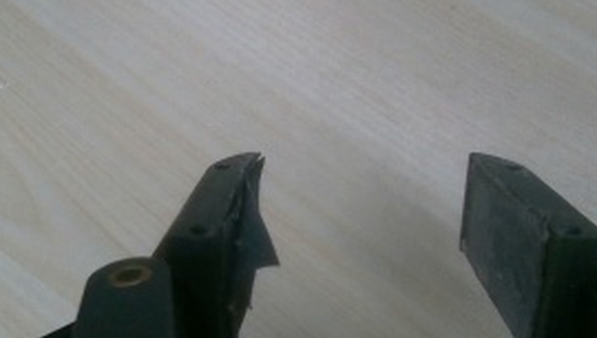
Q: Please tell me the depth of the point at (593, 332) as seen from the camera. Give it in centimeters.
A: 7.0
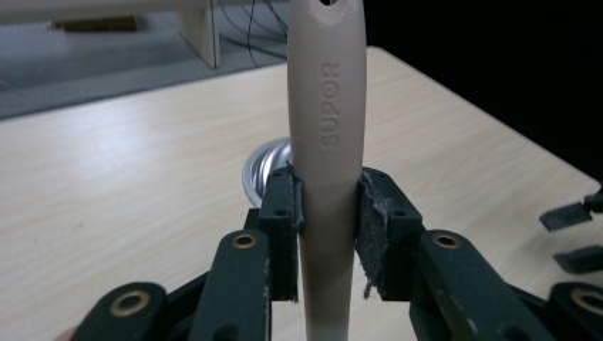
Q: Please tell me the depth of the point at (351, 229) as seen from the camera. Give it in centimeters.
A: 10.5
